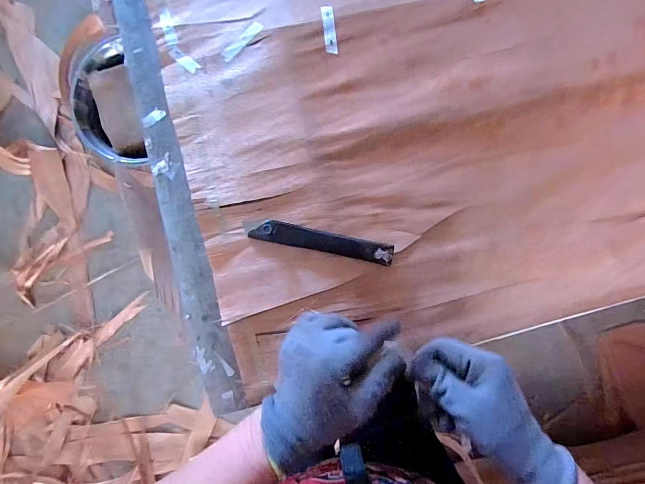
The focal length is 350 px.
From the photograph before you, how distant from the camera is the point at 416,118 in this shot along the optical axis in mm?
390

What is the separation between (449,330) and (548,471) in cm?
15.7

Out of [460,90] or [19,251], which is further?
[19,251]

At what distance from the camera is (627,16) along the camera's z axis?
38.9 centimetres

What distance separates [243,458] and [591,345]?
1.283 m

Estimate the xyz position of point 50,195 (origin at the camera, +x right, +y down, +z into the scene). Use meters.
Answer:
(-0.938, -0.162, 1.213)

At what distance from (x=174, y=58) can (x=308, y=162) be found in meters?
0.204

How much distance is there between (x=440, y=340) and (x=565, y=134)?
0.902 feet

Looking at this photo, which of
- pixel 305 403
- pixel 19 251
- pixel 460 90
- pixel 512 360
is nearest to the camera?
pixel 305 403

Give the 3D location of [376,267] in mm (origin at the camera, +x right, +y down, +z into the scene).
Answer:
(60, 29, 390)

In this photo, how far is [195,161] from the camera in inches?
15.92

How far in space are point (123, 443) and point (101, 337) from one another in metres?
0.344

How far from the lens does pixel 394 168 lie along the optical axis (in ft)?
1.288

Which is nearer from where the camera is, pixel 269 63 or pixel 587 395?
pixel 269 63

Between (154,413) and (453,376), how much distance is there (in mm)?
1163

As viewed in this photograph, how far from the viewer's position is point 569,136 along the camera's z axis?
390 millimetres

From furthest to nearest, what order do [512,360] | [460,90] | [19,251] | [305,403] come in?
[19,251]
[512,360]
[460,90]
[305,403]

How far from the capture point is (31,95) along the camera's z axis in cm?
126.7

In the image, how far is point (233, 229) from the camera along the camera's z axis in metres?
0.397

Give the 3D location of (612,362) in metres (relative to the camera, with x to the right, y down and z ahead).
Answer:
(0.930, 0.386, 1.126)

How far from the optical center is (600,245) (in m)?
0.400

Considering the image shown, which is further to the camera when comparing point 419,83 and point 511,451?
point 419,83

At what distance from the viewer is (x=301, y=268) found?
391 millimetres
